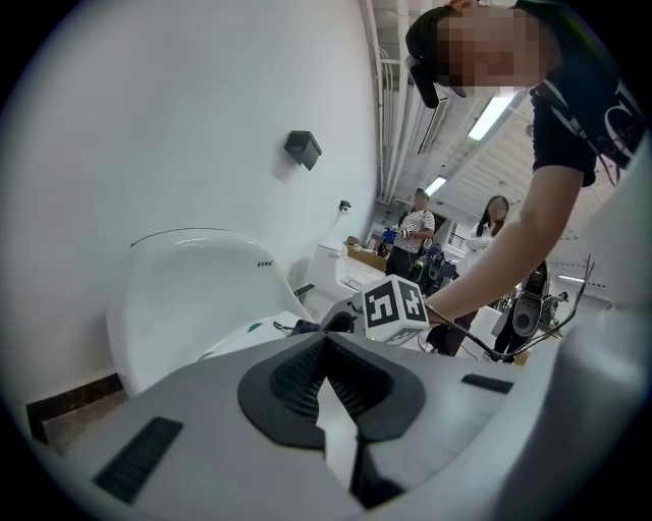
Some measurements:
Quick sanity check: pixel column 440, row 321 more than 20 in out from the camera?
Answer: No
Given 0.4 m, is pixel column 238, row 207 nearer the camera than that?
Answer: No
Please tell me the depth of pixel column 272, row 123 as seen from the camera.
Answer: 497 mm
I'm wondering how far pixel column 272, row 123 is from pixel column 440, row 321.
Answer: 835 mm
